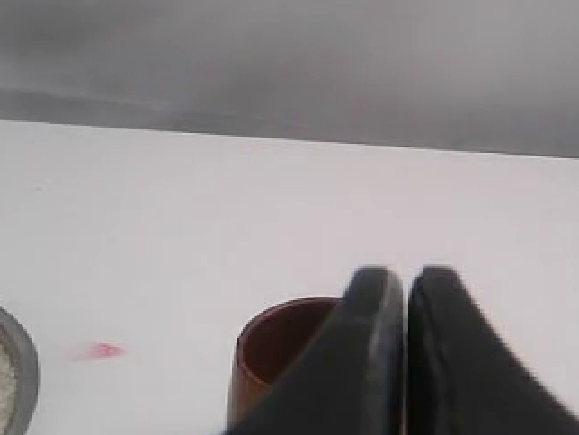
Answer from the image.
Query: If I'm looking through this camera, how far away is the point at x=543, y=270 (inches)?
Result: 21.8 in
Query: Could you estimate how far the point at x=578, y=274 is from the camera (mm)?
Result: 551 mm
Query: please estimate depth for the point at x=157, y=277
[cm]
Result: 55.5 cm
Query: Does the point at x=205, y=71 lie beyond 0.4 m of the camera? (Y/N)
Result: Y
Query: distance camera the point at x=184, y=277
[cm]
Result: 55.5 cm
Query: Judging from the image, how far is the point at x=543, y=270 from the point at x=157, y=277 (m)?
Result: 0.239 m
